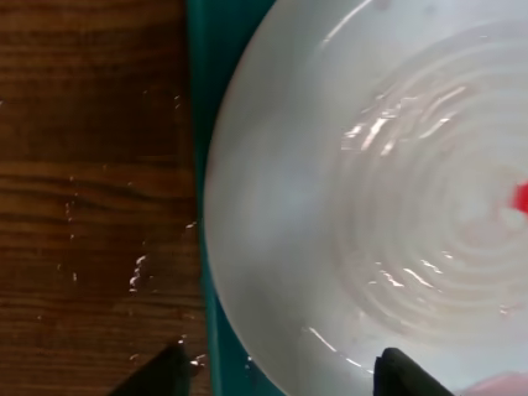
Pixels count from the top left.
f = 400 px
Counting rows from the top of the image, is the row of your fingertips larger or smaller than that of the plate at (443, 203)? larger
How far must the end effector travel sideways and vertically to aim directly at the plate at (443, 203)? right by 2.1 in and up by 0.8 in
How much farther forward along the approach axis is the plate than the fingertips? approx. 2.0 in
